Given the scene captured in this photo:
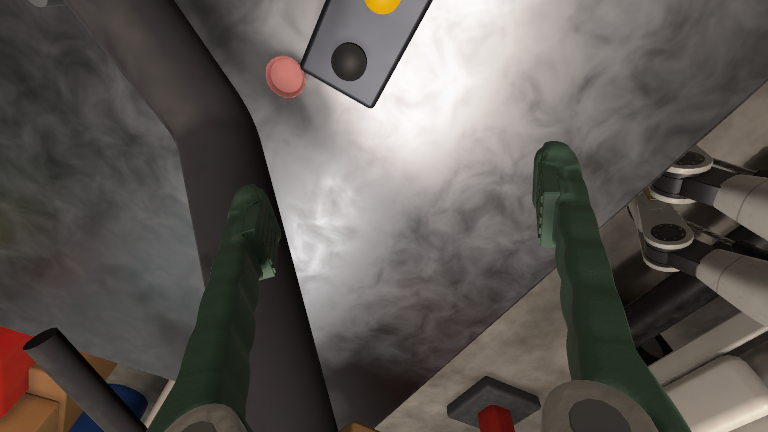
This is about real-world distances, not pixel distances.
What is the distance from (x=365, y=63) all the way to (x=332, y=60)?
0.03 meters

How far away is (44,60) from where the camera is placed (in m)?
0.44

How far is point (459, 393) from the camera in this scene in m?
2.17

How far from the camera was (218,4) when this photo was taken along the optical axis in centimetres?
40.1

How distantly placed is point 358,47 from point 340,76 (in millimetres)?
34

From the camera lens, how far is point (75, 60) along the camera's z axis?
441mm

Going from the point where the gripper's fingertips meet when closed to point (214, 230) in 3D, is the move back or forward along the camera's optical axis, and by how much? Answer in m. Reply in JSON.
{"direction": "forward", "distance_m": 0.094}

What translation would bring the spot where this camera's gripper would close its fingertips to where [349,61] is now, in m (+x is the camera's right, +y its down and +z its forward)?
(-0.041, -0.142, 0.180)

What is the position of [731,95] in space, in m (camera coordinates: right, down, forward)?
(0.416, -0.144, 0.430)

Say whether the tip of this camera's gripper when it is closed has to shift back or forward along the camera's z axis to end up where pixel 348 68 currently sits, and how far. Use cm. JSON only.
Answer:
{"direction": "forward", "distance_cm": 18.4}

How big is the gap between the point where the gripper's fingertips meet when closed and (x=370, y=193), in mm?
352

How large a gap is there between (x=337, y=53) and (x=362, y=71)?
30 millimetres

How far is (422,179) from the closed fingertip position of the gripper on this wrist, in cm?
34.0

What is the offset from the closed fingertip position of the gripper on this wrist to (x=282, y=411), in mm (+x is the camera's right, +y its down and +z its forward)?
(-73, 140, 60)

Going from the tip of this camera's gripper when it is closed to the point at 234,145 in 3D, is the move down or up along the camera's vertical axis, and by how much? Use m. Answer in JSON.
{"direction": "up", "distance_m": 0.047}

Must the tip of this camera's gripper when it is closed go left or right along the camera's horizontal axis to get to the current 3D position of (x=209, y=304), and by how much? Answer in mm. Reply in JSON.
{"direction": "left", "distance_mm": 61}

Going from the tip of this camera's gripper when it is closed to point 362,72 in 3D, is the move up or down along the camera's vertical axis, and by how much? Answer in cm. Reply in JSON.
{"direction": "up", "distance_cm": 13.5}

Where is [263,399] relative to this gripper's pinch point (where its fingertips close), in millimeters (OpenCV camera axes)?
(-86, 132, 60)

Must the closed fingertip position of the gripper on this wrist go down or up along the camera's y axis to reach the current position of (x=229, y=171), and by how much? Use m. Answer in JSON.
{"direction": "up", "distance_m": 0.024}

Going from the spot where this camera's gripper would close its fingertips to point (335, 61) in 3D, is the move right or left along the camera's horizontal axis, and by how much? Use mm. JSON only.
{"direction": "left", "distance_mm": 55}
